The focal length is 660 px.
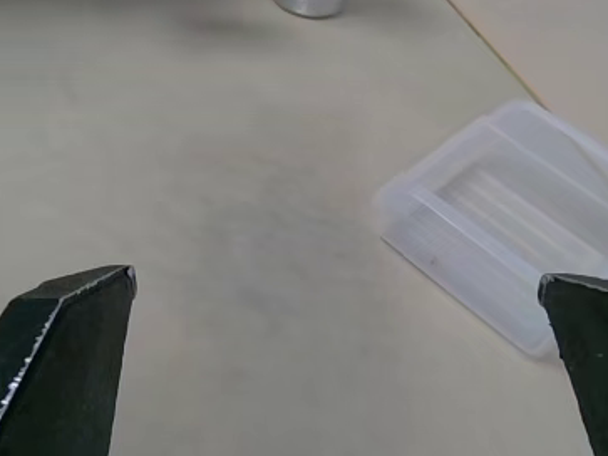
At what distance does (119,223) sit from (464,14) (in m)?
0.294

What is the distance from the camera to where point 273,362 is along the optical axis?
26.2cm

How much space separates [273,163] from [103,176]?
0.084 m

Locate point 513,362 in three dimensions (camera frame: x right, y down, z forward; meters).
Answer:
(0.090, 0.058, 0.284)

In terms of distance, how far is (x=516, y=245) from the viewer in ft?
1.068

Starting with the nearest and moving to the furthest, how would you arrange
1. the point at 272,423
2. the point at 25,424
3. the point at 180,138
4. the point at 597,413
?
the point at 25,424 < the point at 597,413 < the point at 272,423 < the point at 180,138

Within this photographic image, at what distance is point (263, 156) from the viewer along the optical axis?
1.099 feet

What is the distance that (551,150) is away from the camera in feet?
1.143

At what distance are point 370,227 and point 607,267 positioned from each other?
4.45 inches

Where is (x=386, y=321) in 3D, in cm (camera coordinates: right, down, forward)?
(3.5, 4.0, 28.5)

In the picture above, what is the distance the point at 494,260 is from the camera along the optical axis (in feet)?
0.959

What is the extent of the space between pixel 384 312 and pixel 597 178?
0.142m

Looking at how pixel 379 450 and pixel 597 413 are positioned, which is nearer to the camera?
pixel 597 413

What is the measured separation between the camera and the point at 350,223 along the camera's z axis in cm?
31.8

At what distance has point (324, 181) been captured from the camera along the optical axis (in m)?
0.332

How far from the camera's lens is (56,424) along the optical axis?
0.070 metres

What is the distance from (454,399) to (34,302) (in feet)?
0.724

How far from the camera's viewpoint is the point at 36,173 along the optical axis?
0.978ft

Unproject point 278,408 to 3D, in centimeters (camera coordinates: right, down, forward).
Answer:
(-0.9, 6.8, 25.0)

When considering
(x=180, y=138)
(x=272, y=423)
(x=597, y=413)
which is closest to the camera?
(x=597, y=413)

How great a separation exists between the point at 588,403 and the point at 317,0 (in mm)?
359

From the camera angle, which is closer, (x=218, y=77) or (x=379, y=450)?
(x=379, y=450)

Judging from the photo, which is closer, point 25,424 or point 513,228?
point 25,424
